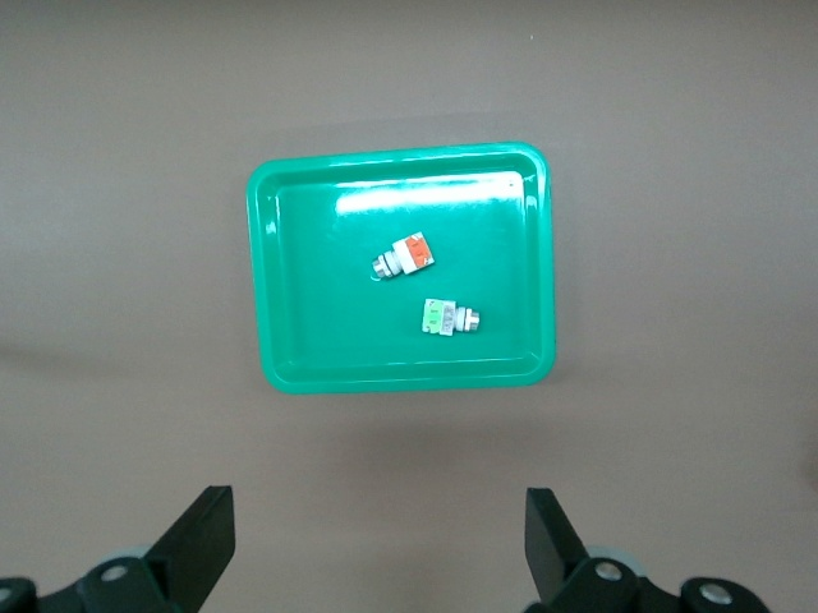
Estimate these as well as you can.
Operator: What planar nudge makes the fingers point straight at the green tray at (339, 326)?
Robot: 0.078 m left; 0.008 m up.
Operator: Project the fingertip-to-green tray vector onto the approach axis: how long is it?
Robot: 0.425 m.
